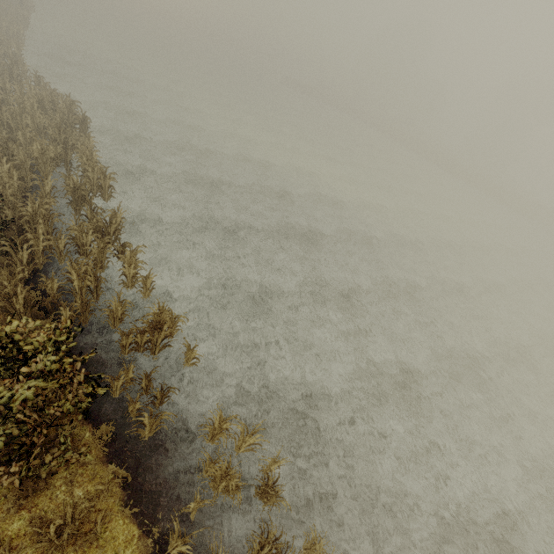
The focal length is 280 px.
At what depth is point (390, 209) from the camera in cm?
2725

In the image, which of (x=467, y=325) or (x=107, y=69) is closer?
(x=467, y=325)

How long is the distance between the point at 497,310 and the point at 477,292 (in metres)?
1.71

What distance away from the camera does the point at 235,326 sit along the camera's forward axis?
36.7ft

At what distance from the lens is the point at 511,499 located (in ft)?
32.2

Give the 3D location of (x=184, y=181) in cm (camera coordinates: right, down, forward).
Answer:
(-591, -607, 1789)

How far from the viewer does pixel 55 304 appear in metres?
9.28

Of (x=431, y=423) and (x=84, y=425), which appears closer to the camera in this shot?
(x=84, y=425)

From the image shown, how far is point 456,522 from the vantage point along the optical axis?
8.67m

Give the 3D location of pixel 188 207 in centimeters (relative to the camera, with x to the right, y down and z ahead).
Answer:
(-502, -392, 1596)

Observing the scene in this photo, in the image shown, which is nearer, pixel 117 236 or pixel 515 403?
pixel 117 236

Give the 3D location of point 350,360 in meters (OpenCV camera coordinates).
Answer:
(3.09, 3.53, 11.86)

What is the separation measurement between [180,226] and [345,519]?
13.4 meters

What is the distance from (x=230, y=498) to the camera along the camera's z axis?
22.7 feet

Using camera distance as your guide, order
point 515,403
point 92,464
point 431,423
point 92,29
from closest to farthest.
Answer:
1. point 92,464
2. point 431,423
3. point 515,403
4. point 92,29

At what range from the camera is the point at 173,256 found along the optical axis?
1286 centimetres

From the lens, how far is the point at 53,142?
14.4 m

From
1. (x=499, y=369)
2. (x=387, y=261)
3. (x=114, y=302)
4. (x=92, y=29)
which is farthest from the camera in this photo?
(x=92, y=29)
